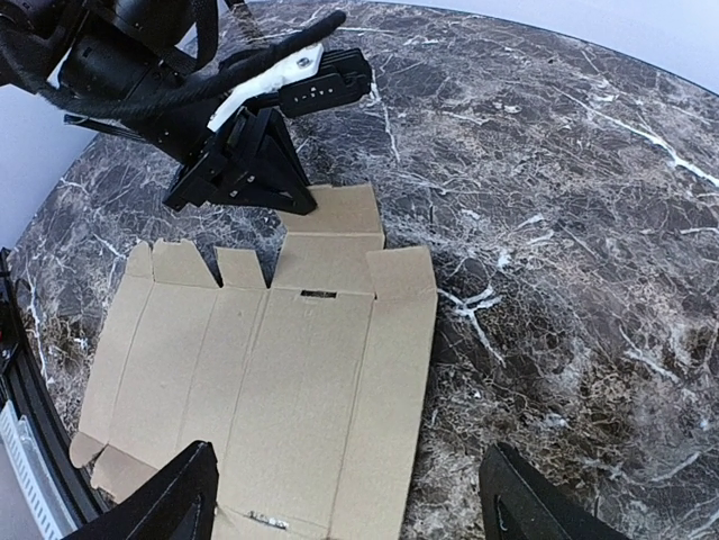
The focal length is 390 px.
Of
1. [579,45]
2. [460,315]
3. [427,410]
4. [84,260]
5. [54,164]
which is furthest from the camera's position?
[54,164]

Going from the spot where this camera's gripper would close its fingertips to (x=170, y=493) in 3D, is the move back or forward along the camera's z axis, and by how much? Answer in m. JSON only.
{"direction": "back", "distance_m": 0.027}

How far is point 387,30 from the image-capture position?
44.4 cm

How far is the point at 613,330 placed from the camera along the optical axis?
220 millimetres

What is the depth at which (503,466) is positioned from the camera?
3.19 inches

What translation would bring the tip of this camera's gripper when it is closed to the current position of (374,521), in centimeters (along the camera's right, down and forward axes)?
(1.6, 10.9, 11.8)

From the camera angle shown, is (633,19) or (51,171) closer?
(633,19)

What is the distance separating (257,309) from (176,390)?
0.101m

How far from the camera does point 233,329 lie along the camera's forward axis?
305 millimetres

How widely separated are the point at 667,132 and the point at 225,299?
1.469 feet

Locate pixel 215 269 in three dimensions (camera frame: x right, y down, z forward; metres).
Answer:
(-0.124, -0.001, 0.343)

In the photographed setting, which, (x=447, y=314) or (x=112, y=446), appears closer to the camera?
(x=447, y=314)

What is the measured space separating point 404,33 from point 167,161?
0.350 meters

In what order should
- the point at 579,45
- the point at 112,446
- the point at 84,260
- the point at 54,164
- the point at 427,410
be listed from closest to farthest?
the point at 427,410
the point at 112,446
the point at 579,45
the point at 84,260
the point at 54,164

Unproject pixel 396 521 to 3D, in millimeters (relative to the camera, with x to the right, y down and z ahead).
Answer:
(29, 155, 203)

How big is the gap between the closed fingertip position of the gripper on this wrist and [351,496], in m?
0.162

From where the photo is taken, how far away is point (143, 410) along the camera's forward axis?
295 mm

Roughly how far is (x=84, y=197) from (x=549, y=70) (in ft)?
2.146

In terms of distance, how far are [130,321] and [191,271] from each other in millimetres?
93

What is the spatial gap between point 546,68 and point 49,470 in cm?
70.3

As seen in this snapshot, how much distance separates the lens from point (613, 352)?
21.4 centimetres

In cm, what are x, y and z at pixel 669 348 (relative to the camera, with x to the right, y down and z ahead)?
(22.3, 5.4, 20.1)

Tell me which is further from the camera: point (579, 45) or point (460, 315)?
point (579, 45)

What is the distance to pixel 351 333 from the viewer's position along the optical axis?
0.901 ft

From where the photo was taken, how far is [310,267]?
309 millimetres

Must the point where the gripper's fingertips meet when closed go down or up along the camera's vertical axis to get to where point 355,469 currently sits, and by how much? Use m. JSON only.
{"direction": "down", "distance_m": 0.079}

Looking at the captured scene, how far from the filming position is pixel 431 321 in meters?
0.257
